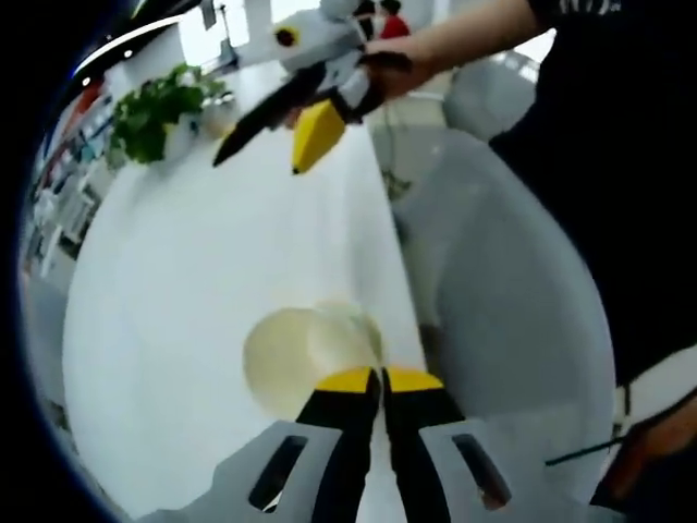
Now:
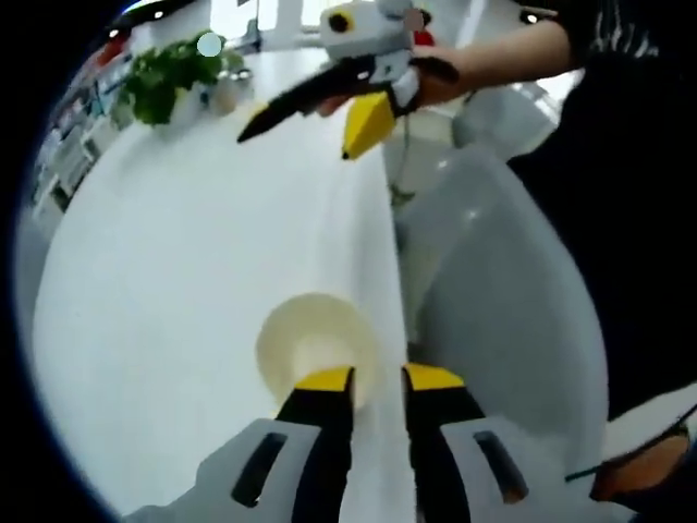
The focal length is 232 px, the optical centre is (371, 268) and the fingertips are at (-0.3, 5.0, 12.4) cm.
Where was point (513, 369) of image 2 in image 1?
[519, 349]
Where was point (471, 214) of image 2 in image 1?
[464, 199]
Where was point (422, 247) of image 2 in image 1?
[423, 238]
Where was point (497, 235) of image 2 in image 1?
[492, 220]
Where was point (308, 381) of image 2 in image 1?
[328, 382]
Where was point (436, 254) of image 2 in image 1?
[437, 243]
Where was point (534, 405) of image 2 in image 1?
[542, 382]
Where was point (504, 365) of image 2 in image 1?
[511, 346]
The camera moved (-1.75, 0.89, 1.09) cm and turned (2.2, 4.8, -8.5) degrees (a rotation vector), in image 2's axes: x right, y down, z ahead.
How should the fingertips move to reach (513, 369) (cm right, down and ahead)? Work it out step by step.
Match in image 1: (519, 349)
Lens distortion: too large to triangulate
Estimated depth: about 15.7 cm
Right of the camera: about 12.1 cm
Down from the camera: about 8.6 cm
Offset = (right, down, depth) - fingertips = (12.1, 8.6, 15.7) - (-0.3, 5.0, 12.4) = (12.4, 3.6, 3.3) cm
Would closing now pinch that exact spot? no
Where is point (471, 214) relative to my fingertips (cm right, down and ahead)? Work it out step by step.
Match in image 1: (464, 199)
Lens distortion: small
Corrected for the turn = (464, 199) rotated by (-2.2, -4.8, 8.5) degrees = (449, 223)
Shift in x = 449 - 471 = -22 px
Pixels from centre = 449 - 371 = 78 px
Depth = (focal length * move right - pixels from centre * move ahead) / shift = (232 * (-1.75) - 78 * 1.09) / (-22) = (-406 - 85.02) / (-22) = -491.02 / (-22) = 22.3 cm
Right of the camera: about 10.4 cm
Down from the camera: about -5.7 cm
Offset = (right, down, depth) - fingertips = (10.4, -5.7, 22.3) - (-0.3, 5.0, 12.4) = (10.7, -10.7, 9.9) cm
Would closing now pinch that exact spot? no
